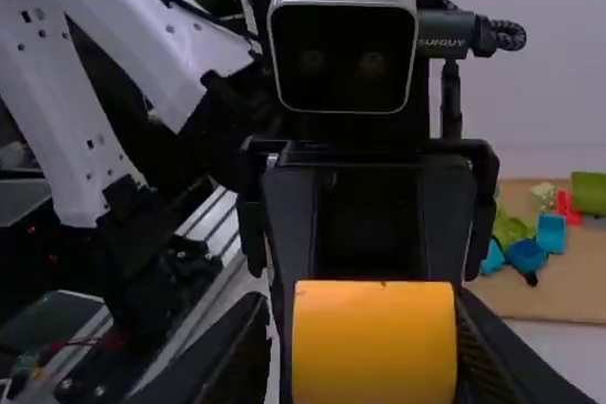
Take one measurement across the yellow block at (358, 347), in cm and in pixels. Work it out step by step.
Physical size ≈ 3.0 cm
Edges: (293, 347), (455, 347)
Size in pixels = 455 − 293 = 162 px
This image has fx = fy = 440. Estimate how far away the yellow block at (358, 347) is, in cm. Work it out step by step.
Depth = focal length × physical size / size in pixels = 440 × 3.0 / 162 = 8.1 cm
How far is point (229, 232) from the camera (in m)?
0.61
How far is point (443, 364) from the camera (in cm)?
8.0
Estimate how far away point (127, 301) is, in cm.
41.7
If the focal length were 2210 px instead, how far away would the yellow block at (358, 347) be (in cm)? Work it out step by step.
Depth = focal length × physical size / size in pixels = 2210 × 3.0 / 162 = 40.9 cm
